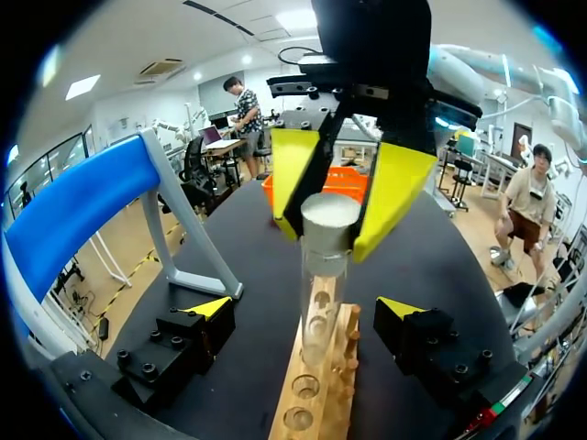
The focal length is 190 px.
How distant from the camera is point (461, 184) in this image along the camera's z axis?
7.016 ft

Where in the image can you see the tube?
[322,284]

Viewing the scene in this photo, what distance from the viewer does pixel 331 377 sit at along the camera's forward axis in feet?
0.564

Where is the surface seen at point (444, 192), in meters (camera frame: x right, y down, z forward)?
(2.210, -0.585, 2.421)

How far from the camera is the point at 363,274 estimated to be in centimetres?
31.9

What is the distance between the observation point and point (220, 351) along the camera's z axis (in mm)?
209

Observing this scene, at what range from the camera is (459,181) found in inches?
73.47

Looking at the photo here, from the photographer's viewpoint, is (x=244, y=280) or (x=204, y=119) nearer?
(x=244, y=280)

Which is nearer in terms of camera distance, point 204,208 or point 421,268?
point 421,268

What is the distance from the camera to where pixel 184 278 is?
0.303 meters

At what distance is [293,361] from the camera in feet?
0.441

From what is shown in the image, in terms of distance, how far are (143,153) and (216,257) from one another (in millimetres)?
171

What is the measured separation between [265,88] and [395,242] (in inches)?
216.55

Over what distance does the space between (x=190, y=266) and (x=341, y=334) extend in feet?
1.031

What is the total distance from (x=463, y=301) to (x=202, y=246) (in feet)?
1.402

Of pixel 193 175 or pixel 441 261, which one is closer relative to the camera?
pixel 441 261

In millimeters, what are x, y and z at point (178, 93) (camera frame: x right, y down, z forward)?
(-3537, -3881, 3640)

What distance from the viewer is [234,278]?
0.286 meters
